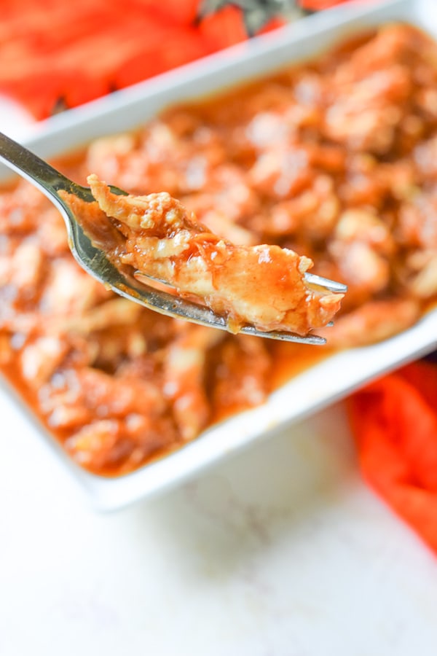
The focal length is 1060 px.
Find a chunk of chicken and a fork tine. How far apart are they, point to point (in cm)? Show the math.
Chunk of chicken: pixel (211, 264), depth ≈ 22.6 cm
Fork tine: pixel (306, 275), depth ≈ 23.3 cm
Difference in the image plane ≈ 2.1 cm
Depth difference = 23.3 − 22.6 = 0.7 cm
Straight-line distance = √(difference in the image plane² + depth difference²) = √(2.1² + 0.7²) = 2.2 cm
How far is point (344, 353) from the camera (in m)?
0.304
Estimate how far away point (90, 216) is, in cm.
23.3
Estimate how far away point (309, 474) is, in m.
0.292
